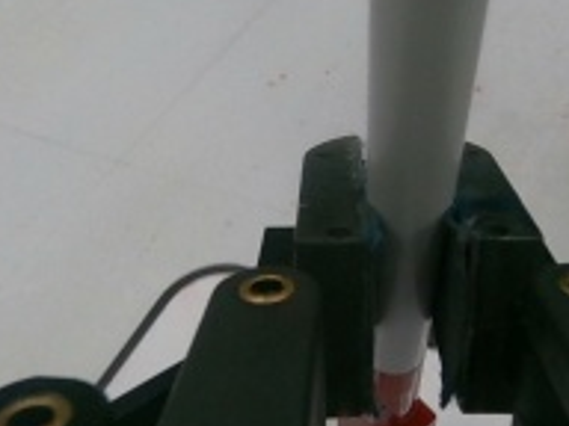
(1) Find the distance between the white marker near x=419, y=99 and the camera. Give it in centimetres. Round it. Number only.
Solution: 7
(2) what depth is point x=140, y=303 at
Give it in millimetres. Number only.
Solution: 203
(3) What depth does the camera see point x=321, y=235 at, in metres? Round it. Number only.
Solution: 0.08
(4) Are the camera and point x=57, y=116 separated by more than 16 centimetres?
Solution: Yes
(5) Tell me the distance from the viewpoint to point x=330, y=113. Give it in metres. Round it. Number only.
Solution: 0.25
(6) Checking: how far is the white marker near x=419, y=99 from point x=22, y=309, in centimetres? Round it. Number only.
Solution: 17
